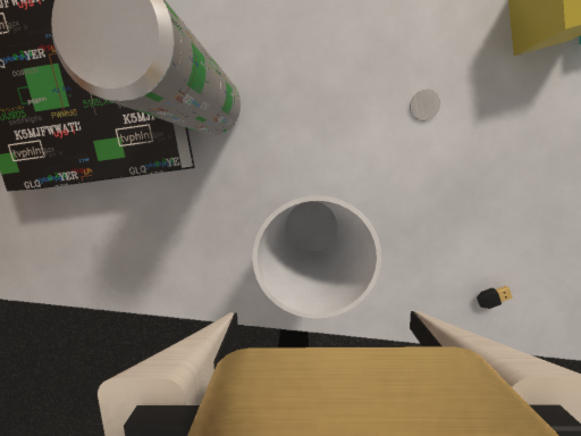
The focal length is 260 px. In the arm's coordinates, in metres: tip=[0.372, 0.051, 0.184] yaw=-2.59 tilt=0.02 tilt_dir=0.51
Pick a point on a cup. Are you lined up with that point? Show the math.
Cup: pixel (317, 257)
Going straight down, the gripper lands at: (311, 233)
Error right in the picture: about 0.005 m
Error up in the picture: about -0.020 m
Picture right, in the arm's axes = (cos(yaw), sin(yaw)) = (cos(-2.59), sin(-2.59)) = (-0.852, -0.524)
Picture up, in the arm's axes = (-sin(yaw), cos(yaw)) = (0.524, -0.852)
Move = error right * picture right + error up * picture up = 0.005 * (-0.852, -0.524) + (-0.020) * (0.524, -0.852) = (-0.015, 0.014) m
Target = tip + move = (0.372, 0.051) + (-0.015, 0.014) = (0.357, 0.065) m
Length of the move = sqrt((-0.015)^2 + 0.014^2) = 0.021 m
Lined up (within 0.02 m)? 0.021 >= 0.02, so no
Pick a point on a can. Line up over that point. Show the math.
Can: pixel (144, 61)
Going straight down, the gripper lands at: (311, 233)
Error right in the picture: about -0.071 m
Error up in the picture: about 0.107 m
Picture right, in the arm's axes = (cos(yaw), sin(yaw)) = (cos(-2.59), sin(-2.59)) = (-0.852, -0.524)
Picture up, in the arm's axes = (-sin(yaw), cos(yaw)) = (0.524, -0.852)
Move = error right * picture right + error up * picture up = -0.071 * (-0.852, -0.524) + 0.107 * (0.524, -0.852) = (0.117, -0.054) m
Target = tip + move = (0.372, 0.051) + (0.117, -0.054) = (0.489, -0.003) m
Length of the move = sqrt(0.117^2 + (-0.054)^2) = 0.129 m
Lined up before moving (within 0.02 m)? 0.129 >= 0.02, so no
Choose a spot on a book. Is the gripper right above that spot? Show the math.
Book: pixel (68, 117)
Going straight down, the gripper lands at: (311, 233)
Error right in the picture: about -0.200 m
Error up in the picture: about 0.109 m
Picture right, in the arm's axes = (cos(yaw), sin(yaw)) = (cos(-2.59), sin(-2.59)) = (-0.852, -0.524)
Picture up, in the arm's axes = (-sin(yaw), cos(yaw)) = (0.524, -0.852)
Move = error right * picture right + error up * picture up = -0.200 * (-0.852, -0.524) + 0.109 * (0.524, -0.852) = (0.228, 0.012) m
Target = tip + move = (0.372, 0.051) + (0.228, 0.012) = (0.600, 0.063) m
Length of the move = sqrt(0.228^2 + 0.012^2) = 0.228 m
Lined up (within 0.02 m)? 0.228 >= 0.02, so no
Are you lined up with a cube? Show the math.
Cube: pixel (542, 23)
Going straight down, the gripper lands at: (311, 233)
Error right in the picture: about 0.170 m
Error up in the picture: about 0.161 m
Picture right, in the arm's axes = (cos(yaw), sin(yaw)) = (cos(-2.59), sin(-2.59)) = (-0.852, -0.524)
Picture up, in the arm's axes = (-sin(yaw), cos(yaw)) = (0.524, -0.852)
Move = error right * picture right + error up * picture up = 0.170 * (-0.852, -0.524) + 0.161 * (0.524, -0.852) = (-0.060, -0.226) m
Target = tip + move = (0.372, 0.051) + (-0.060, -0.226) = (0.312, -0.175) m
Length of the move = sqrt((-0.060)^2 + (-0.226)^2) = 0.234 m
Lined up (within 0.02 m)? 0.234 >= 0.02, so no
